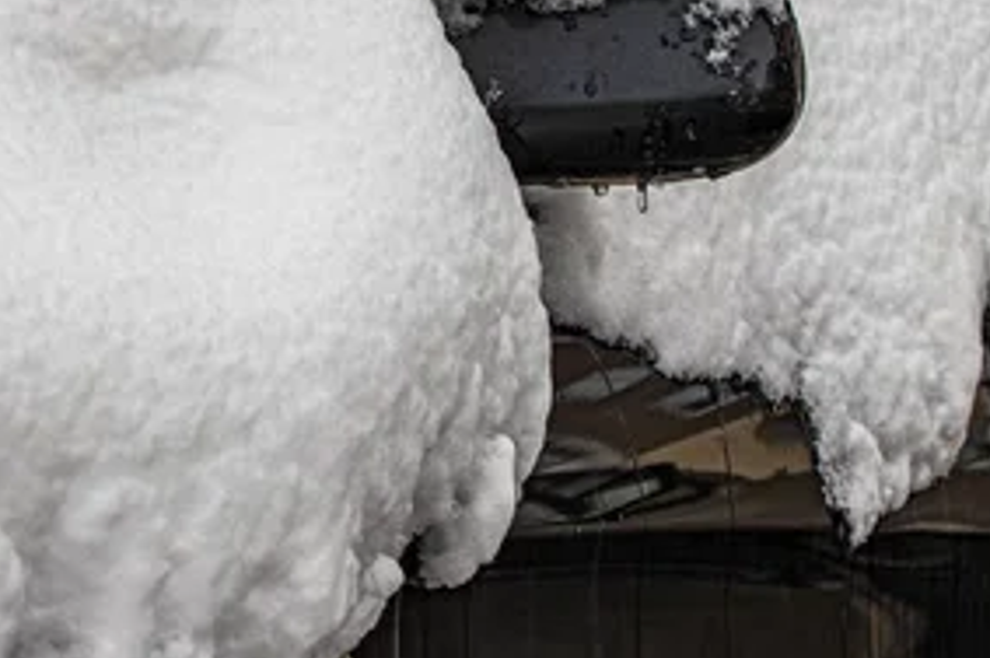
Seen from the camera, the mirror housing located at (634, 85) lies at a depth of 265 cm.
